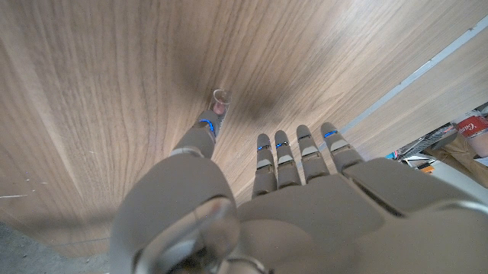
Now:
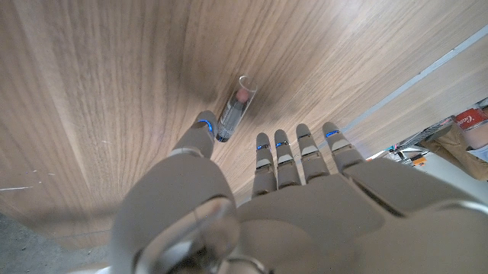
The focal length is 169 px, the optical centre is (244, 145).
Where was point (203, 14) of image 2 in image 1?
[170, 35]
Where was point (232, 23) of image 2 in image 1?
[200, 43]
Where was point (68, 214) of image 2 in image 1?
[63, 221]
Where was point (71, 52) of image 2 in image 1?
[51, 71]
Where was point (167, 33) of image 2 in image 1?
[139, 53]
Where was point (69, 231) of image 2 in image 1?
[66, 239]
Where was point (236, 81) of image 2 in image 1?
[213, 94]
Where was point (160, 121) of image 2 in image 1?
[143, 132]
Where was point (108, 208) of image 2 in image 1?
[103, 217]
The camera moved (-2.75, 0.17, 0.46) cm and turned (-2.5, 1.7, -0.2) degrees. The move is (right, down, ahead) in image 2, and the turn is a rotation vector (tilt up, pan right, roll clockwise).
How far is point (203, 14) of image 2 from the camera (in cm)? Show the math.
In image 1: (170, 35)
Lens distortion: small, but non-square pixels can throw off triangulation
Depth: about 10.6 cm
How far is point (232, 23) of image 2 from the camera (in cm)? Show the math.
In image 1: (200, 43)
Lens distortion: small, but non-square pixels can throw off triangulation
Depth: about 11.5 cm
